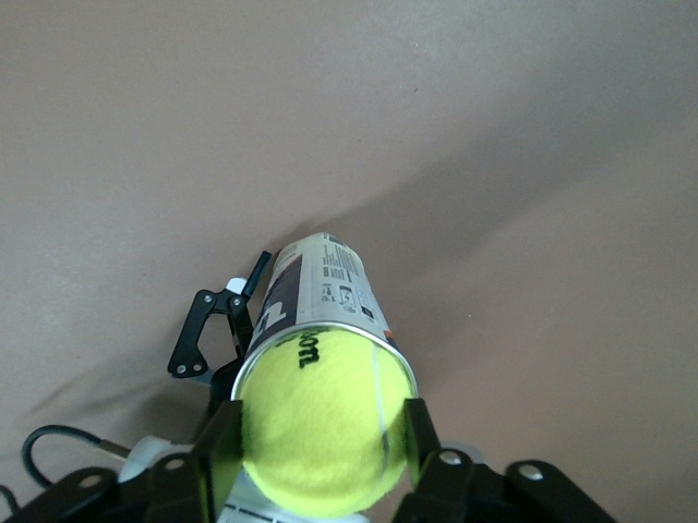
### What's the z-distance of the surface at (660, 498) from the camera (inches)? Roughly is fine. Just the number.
19

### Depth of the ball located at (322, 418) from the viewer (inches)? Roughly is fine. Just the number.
6

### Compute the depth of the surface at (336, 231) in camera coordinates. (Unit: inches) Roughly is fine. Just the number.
14

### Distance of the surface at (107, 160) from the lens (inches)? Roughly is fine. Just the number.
13

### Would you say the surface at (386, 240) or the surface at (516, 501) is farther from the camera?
surface at (386, 240)

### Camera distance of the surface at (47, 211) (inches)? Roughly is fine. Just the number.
13

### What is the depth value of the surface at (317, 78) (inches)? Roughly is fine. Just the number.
13

